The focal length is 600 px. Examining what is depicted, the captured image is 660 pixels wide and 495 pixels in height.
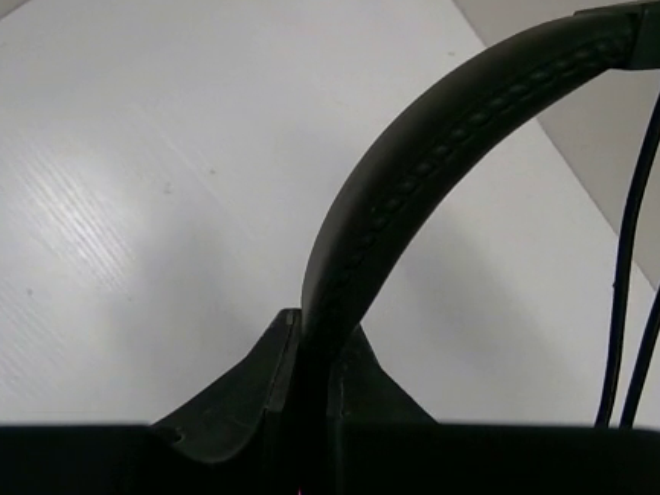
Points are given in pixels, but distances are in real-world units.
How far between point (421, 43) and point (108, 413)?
0.373 metres

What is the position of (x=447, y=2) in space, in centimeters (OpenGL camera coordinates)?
(9.8, 20.5, -50.1)

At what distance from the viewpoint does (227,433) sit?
0.074 m

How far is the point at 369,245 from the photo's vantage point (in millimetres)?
105

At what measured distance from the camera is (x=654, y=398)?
55.3cm

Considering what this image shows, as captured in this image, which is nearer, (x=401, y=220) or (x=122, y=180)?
(x=401, y=220)

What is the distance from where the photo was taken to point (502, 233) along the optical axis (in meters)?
0.511

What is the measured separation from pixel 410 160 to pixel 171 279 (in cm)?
35.4

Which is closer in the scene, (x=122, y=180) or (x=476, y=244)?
(x=122, y=180)

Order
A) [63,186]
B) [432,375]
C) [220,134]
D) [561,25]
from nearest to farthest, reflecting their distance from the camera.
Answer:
[561,25] → [63,186] → [220,134] → [432,375]

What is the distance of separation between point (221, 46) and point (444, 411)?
337mm

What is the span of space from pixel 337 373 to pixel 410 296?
391mm

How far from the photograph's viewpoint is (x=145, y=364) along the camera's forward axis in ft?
1.393

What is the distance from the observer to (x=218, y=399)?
0.088 m

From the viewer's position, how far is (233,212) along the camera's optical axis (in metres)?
0.446

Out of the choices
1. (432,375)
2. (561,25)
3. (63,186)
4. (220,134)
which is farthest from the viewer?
(432,375)

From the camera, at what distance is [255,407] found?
85 mm

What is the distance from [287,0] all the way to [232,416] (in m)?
0.437

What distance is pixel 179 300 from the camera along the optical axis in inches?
17.02

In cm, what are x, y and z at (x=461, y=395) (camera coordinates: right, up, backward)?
(11.0, -12.4, -49.5)

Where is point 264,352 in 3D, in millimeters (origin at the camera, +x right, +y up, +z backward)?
(-12, -20, -111)

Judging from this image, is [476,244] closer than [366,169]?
No

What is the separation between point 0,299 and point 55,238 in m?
0.053
